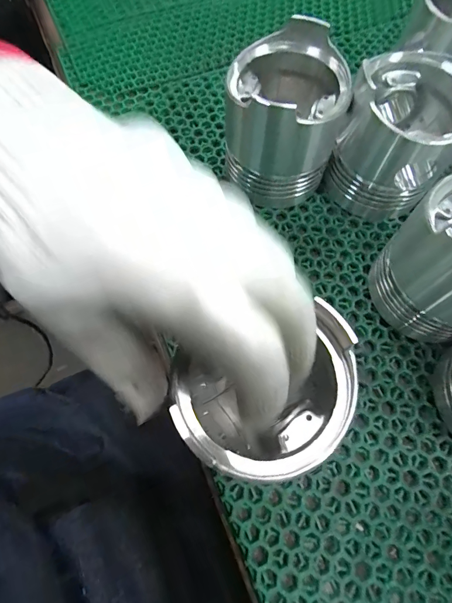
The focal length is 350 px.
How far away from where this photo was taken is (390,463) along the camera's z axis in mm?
223

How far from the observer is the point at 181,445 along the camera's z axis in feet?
1.22

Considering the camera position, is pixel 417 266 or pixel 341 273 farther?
pixel 341 273

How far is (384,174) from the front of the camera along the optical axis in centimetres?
26.0

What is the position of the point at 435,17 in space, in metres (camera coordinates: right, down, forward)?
(0.164, -0.222, 0.271)

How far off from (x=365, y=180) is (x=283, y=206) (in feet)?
0.22

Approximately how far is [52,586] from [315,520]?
165mm

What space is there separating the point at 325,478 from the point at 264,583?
68 millimetres

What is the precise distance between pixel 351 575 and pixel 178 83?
41.8 cm

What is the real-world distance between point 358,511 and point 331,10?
48.9 centimetres

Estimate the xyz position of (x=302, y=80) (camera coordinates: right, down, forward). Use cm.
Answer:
(5.8, -16.6, 26.0)

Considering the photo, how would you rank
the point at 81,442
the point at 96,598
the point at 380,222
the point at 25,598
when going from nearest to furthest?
1. the point at 25,598
2. the point at 96,598
3. the point at 380,222
4. the point at 81,442

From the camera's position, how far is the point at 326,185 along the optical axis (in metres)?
0.30

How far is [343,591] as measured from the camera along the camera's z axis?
19.7 cm

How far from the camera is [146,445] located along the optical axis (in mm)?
369

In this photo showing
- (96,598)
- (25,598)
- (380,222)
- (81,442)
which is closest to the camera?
(25,598)

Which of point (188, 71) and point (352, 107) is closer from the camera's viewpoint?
point (352, 107)

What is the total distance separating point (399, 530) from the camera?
20.9 cm

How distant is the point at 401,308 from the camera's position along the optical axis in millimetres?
253

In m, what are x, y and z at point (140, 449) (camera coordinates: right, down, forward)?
(-0.090, 0.157, 0.367)

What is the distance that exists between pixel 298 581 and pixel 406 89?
1.078ft

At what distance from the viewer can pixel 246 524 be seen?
212mm
